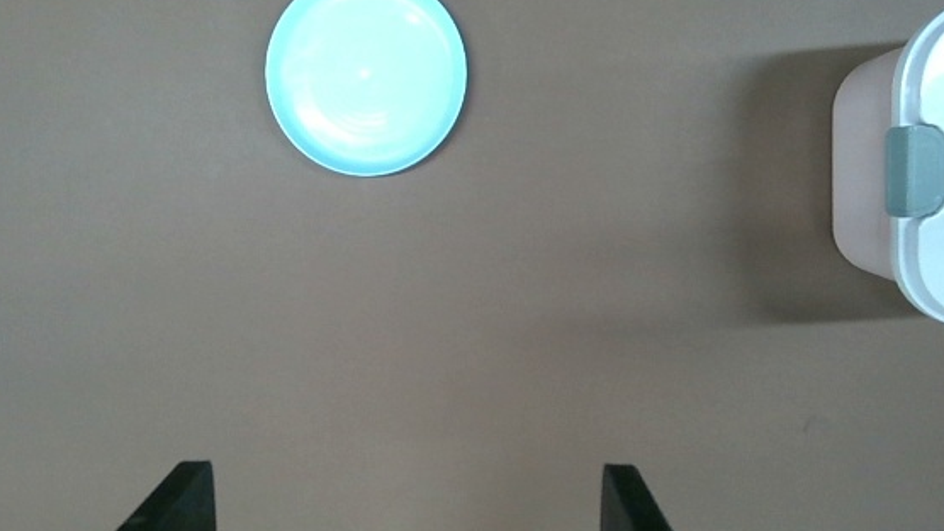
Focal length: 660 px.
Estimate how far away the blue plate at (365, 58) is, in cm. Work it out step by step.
Actual span ≈ 18.5 cm
Edge pixels: (265, 72), (466, 72)
Span in the image = 466 - 265 = 201 px
Distance = focal length × actual span / span in the image = 660 × 18.5 / 201 = 60.7 cm
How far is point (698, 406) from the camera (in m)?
0.65
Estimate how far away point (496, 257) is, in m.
0.64
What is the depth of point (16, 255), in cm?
65.2
